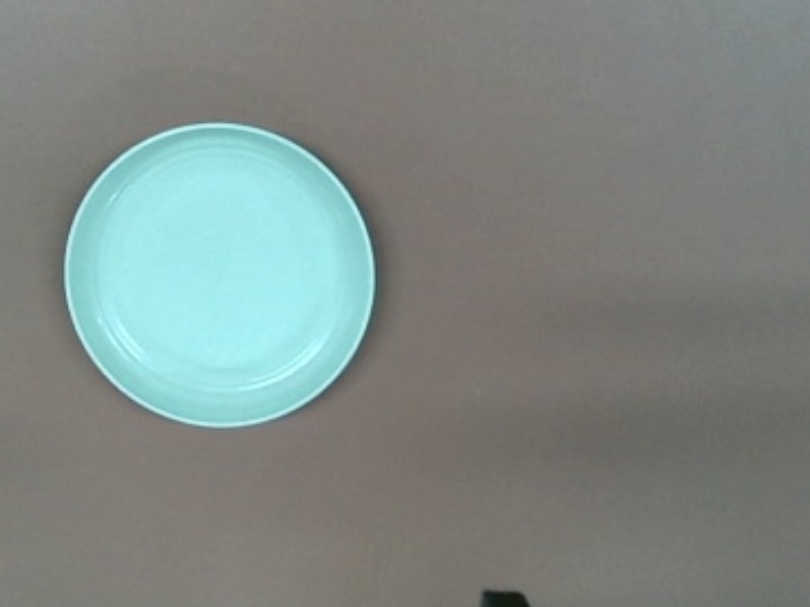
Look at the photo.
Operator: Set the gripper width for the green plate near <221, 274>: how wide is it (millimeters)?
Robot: approx. 199 mm
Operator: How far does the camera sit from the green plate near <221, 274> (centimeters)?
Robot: approx. 56.4 cm
